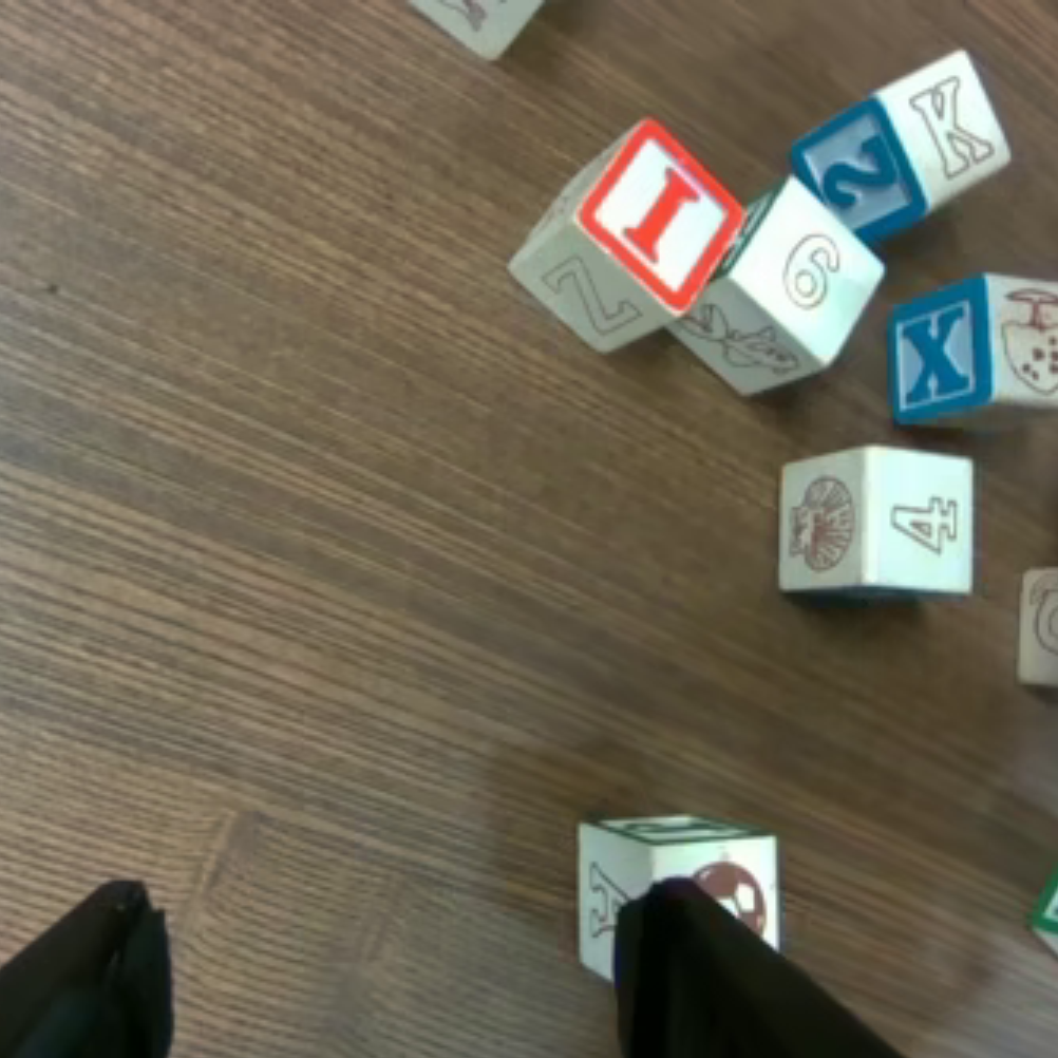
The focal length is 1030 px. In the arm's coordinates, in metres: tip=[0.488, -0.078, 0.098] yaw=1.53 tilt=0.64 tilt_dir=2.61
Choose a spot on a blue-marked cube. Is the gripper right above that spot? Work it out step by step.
Blue-marked cube: at (907, 147)
Where the gripper would land: (213, 798)
Error right in the image ≈ 0.143 m
Error up in the image ≈ 0.141 m
Image right, in the arm's axes = (cos(yaw), sin(yaw)) = (cos(1.53), sin(1.53)) = (0.041, 0.999)
Image up, in the arm's axes = (-sin(yaw), cos(yaw)) = (-0.999, 0.041)
Move = error right × image right + error up × image up = 0.143 × (0.041, 0.999) + 0.141 × (-0.999, 0.041) = (-0.135, 0.149) m
New position = tip + move = (0.488, -0.078) + (-0.135, 0.149) = (0.353, 0.071) m
Length of the move = √((-0.135)² + 0.149²) = 0.201 m
Lined up (within 0.02 m)? 0.201 ≥ 0.02, so no
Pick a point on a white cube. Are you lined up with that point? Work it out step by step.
White cube: at (872, 502)
Where the gripper would land: (213, 798)
Error right in the image ≈ 0.132 m
Error up in the image ≈ 0.060 m
Image right, in the arm's axes = (cos(yaw), sin(yaw)) = (cos(1.53), sin(1.53)) = (0.041, 0.999)
Image up, in the arm's axes = (-sin(yaw), cos(yaw)) = (-0.999, 0.041)
Move = error right × image right + error up × image up = 0.132 × (0.041, 0.999) + 0.060 × (-0.999, 0.041) = (-0.055, 0.134) m
New position = tip + move = (0.488, -0.078) + (-0.055, 0.134) = (0.433, 0.056) m
Length of the move = √((-0.055)² + 0.134²) = 0.145 m
Lined up (within 0.02 m)? 0.145 ≥ 0.02, so no
